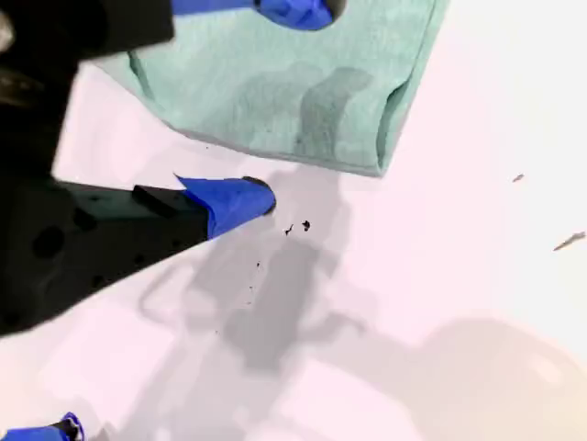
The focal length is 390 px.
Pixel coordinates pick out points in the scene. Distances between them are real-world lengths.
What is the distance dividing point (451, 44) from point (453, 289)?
0.086 m

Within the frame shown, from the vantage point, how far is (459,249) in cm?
12.1

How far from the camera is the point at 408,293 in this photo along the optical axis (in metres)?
0.126

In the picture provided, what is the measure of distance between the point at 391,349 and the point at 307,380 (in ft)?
0.110

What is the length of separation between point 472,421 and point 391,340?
0.100ft

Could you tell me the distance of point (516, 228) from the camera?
11.4 cm

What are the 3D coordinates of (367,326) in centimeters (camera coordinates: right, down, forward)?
(1.8, 4.1, 13.1)

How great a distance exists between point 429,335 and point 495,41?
0.102m

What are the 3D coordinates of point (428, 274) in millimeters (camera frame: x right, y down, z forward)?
(36, 21, 124)

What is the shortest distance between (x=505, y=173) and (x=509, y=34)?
0.047 meters

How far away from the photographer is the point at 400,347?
125mm

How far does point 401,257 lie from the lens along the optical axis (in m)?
0.129

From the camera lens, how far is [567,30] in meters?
0.115

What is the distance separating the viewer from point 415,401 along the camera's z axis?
120mm

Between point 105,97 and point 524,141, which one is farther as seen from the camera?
point 105,97

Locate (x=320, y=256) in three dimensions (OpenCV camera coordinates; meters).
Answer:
(0.002, 0.018, 0.141)

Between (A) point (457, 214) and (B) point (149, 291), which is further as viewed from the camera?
(B) point (149, 291)

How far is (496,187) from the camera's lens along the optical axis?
0.390ft

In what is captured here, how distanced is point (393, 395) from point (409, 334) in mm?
21

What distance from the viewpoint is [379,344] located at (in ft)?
0.420

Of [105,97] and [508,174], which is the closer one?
[508,174]
